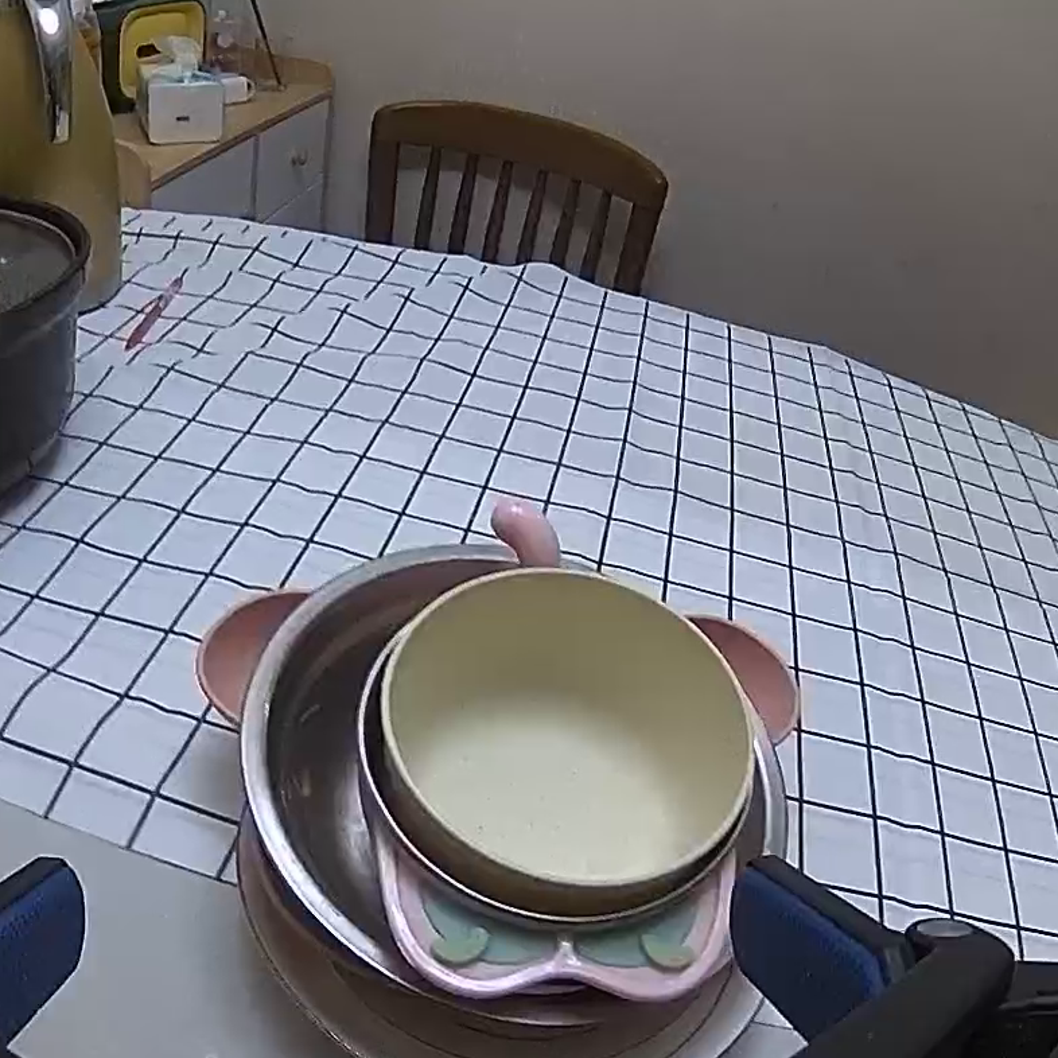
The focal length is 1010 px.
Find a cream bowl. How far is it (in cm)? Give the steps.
Location: (566, 734)
Edge pixels: (384, 743), (754, 743)
Span in pixels = 754 - 384 = 370 px
Actual span: about 11.1 cm
Depth = focal length * actual span / span in pixels = 1010 * 11.1 / 370 = 30.3 cm
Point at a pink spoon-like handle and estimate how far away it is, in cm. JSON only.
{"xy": [521, 521], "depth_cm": 35.3}
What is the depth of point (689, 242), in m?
1.385
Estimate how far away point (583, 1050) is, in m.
0.291
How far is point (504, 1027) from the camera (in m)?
0.270
